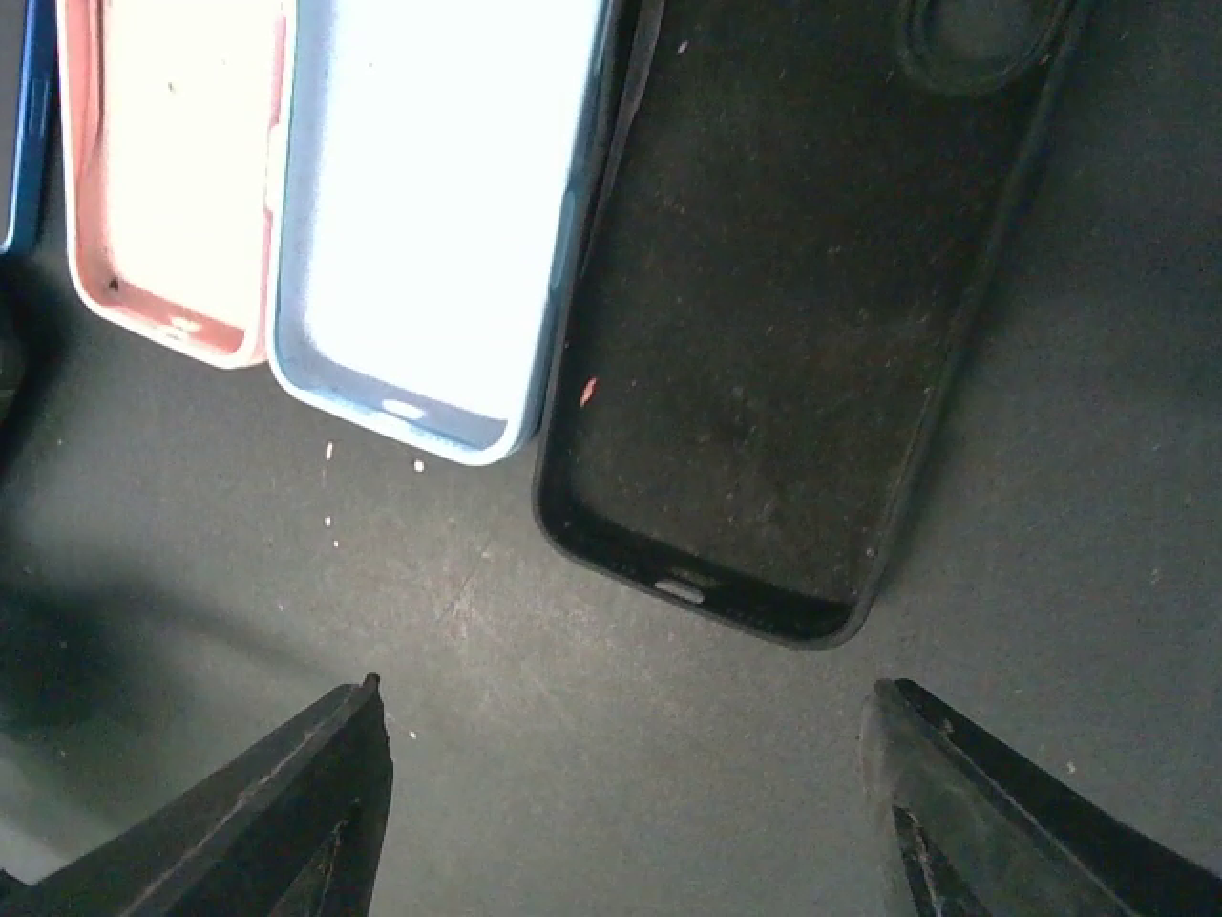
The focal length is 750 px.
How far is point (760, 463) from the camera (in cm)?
15.5
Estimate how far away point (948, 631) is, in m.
0.148
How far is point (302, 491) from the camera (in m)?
0.213
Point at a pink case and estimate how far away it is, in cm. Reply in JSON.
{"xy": [176, 86], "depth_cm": 19.1}
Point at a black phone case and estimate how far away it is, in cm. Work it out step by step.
Pixel: (812, 195)
Opposite edges: (600, 206), (964, 332)
Size in pixels = √((964 − 600)² + (332 − 206)²) = 385 px
True size ≈ 7.4 cm
Distance = focal length × true size ÷ size in pixels = 750 × 7.4 ÷ 385 = 14.4 cm
